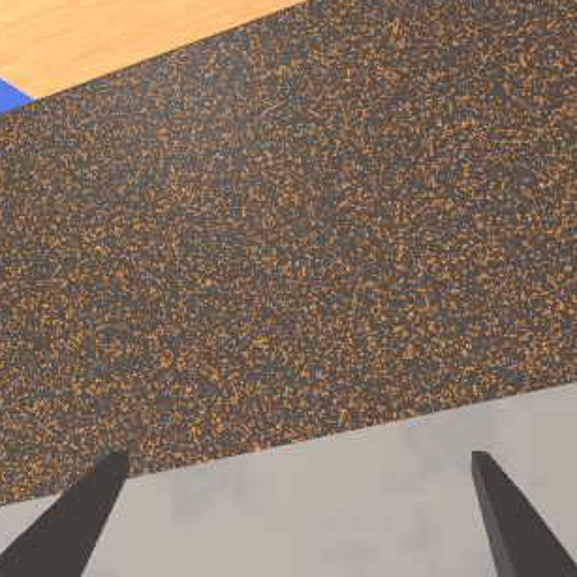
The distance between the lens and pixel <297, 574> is 27.6 cm.
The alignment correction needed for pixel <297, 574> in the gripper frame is 0.7 cm to the left and 9.3 cm down.
